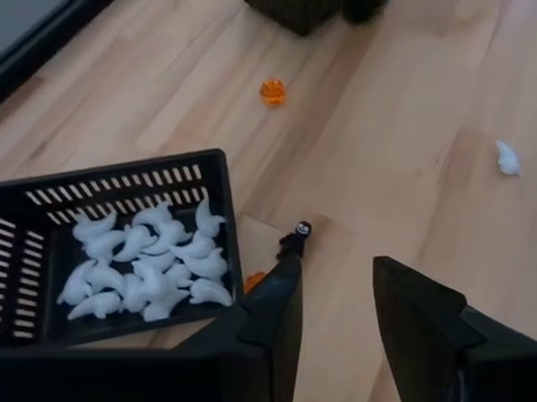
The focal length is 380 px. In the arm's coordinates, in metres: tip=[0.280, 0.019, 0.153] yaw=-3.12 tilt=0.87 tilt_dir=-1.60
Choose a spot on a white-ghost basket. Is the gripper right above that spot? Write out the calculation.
White-ghost basket: pixel (9, 250)
Spot straight below the gripper: (315, 360)
Gap right in the image ≈ -0.200 m
Gap up in the image ≈ 0.061 m
Image right, in the arm's axes = (cos(yaw), sin(yaw)) = (cos(-3.12), sin(-3.12)) = (-1.000, -0.022)
Image up, in the arm's axes = (-sin(yaw), cos(yaw)) = (0.022, -1.000)
Move = gap right × image right + gap up × image up = -0.200 × (-1.000, -0.022) + 0.061 × (0.022, -1.000) = (0.201, -0.057) m
New position = tip + move = (0.280, 0.019) + (0.201, -0.057) = (0.481, -0.038) m
Length of the move = √(0.201² + (-0.057)²) = 0.209 m
Lined up (within 0.02 m)? 0.209 ≥ 0.02, so no
